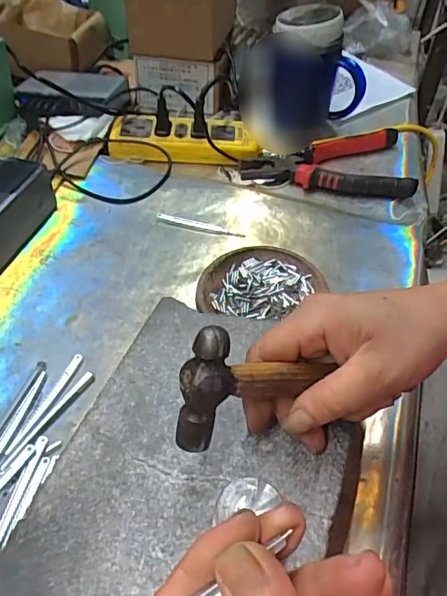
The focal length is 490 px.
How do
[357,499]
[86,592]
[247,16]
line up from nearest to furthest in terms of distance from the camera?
1. [86,592]
2. [357,499]
3. [247,16]

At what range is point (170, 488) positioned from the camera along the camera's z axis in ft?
0.879

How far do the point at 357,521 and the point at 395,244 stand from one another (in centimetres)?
27.4

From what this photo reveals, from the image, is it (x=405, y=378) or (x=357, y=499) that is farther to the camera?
(x=357, y=499)

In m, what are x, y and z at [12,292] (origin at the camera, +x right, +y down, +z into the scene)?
(-0.185, -0.005, 0.429)

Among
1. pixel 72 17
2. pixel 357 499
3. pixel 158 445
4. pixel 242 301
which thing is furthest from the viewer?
pixel 72 17

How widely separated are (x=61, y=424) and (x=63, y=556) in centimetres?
12.0

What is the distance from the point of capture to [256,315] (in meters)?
0.415

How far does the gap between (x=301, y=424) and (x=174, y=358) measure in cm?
9.8

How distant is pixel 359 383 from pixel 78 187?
0.384m

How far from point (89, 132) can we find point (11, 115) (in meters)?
0.110

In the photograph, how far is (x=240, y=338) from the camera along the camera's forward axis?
1.101 feet

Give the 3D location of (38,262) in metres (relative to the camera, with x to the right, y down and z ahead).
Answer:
(-0.172, -0.033, 0.455)

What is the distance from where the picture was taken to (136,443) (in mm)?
284

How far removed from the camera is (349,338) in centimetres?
26.2

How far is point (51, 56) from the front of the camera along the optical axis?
656mm

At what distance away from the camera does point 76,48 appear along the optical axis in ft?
2.106

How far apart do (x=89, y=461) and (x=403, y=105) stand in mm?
667

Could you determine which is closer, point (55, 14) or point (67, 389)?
point (67, 389)

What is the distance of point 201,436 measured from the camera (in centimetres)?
24.8

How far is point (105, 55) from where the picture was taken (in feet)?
2.331

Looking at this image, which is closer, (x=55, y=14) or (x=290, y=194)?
(x=290, y=194)

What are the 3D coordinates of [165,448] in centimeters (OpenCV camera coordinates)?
(-3.3, 8.7, 28.3)
